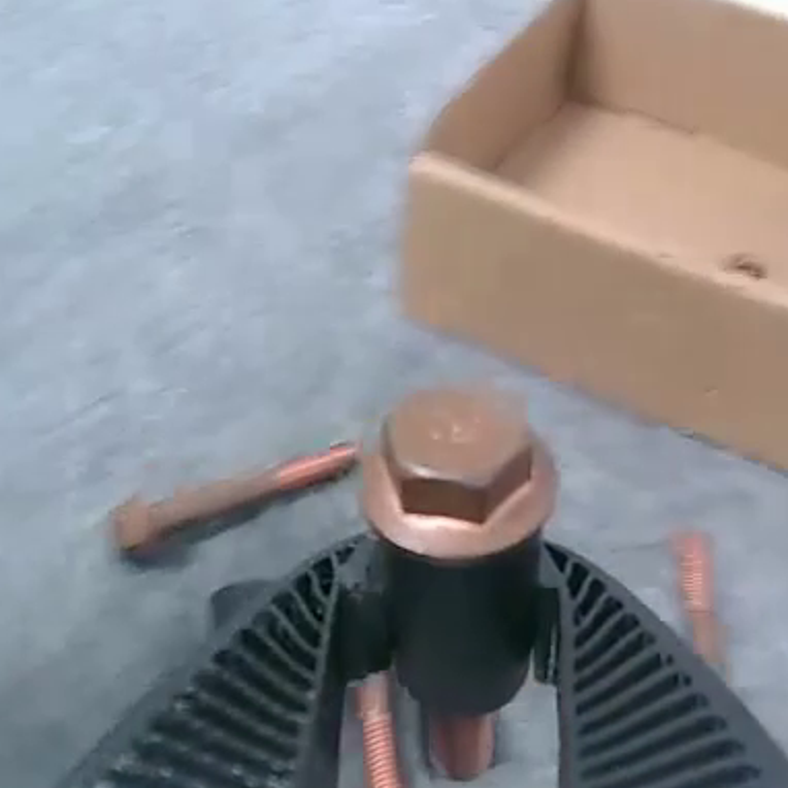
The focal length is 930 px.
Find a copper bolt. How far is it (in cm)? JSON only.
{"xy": [139, 522], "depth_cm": 25.8}
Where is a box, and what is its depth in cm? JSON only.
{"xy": [708, 209], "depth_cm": 41.6}
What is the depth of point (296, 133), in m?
0.408
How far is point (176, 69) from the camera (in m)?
0.425
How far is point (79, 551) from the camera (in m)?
0.267
